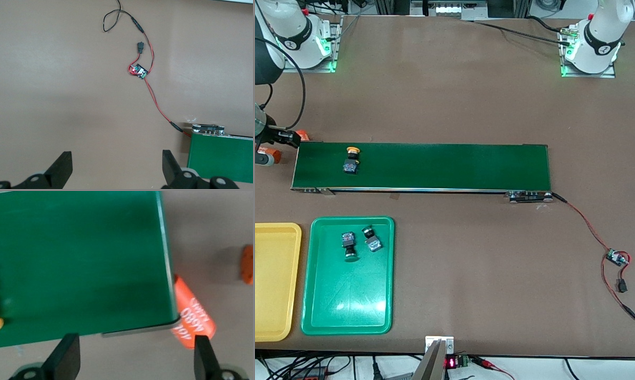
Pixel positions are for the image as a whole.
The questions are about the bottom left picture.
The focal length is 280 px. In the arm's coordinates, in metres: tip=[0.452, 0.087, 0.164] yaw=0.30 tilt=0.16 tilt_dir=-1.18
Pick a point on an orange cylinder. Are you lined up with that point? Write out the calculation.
Orange cylinder: at (194, 321)
Where the gripper would land: (142, 280)
Offset right in the image ≈ 0.057 m
Offset up in the image ≈ -0.064 m
Image right, in the arm's axes = (cos(yaw), sin(yaw)) = (cos(0.30), sin(0.30)) = (0.955, 0.296)
Image up, in the arm's axes = (-sin(yaw), cos(yaw)) = (-0.296, 0.955)
Move = offset right * image right + offset up * image up = 0.057 * (0.955, 0.296) + (-0.064) * (-0.296, 0.955) = (0.073, -0.044) m
Target = tip + move = (0.452, 0.087) + (0.073, -0.044) = (0.525, 0.043) m
Length of the move = sqrt(0.073^2 + (-0.044)^2) = 0.085 m
Lined up (within 0.02 m)? 0.085 >= 0.02, so no
